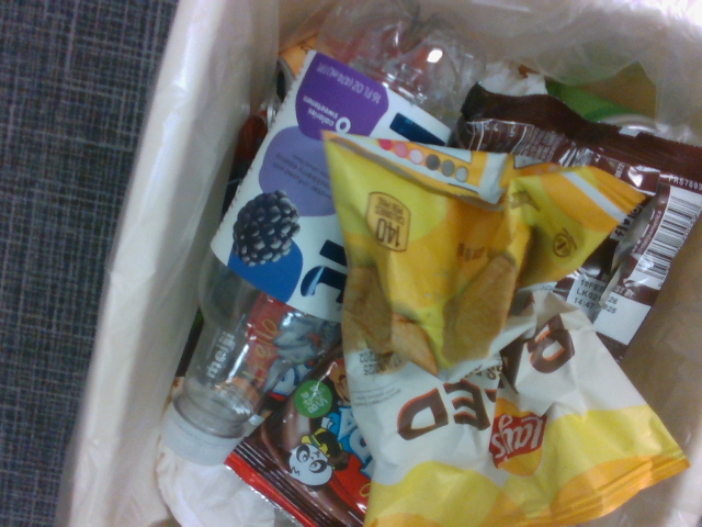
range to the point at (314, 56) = 25.1 cm
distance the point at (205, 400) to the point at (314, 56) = 15.0 cm
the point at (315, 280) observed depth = 25.3 cm
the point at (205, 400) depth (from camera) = 28.7 cm
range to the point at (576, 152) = 25.4 cm
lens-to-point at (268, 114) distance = 31.8 cm
